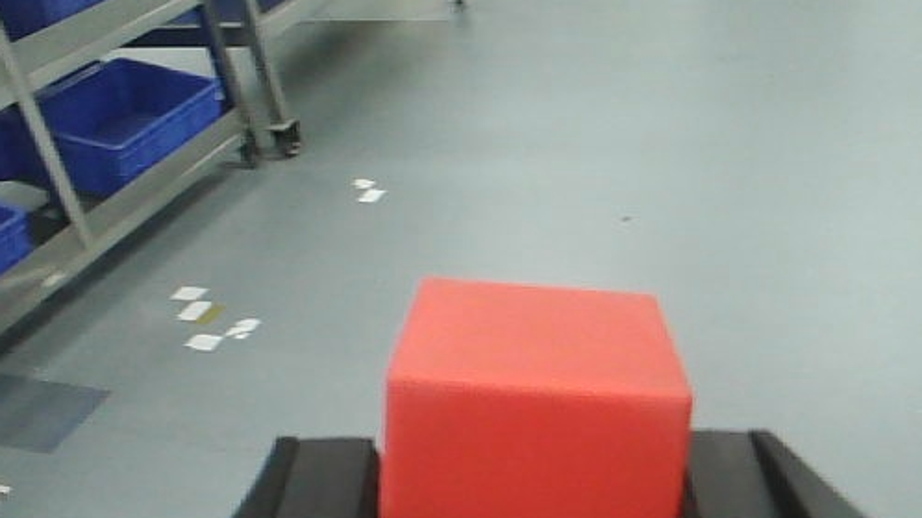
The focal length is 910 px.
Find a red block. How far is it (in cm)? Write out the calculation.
Location: (541, 400)
Edges: (384, 453), (683, 476)
Size in the image = sqrt((683 - 384)^2 + (476 - 453)^2) = 300 px
Real size ≈ 3.5 cm
Depth = focal length * real size / size in the image = 910 * 3.5 / 300 = 10.6 cm
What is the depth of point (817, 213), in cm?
196.1
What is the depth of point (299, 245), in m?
2.201
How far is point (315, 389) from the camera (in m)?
1.717
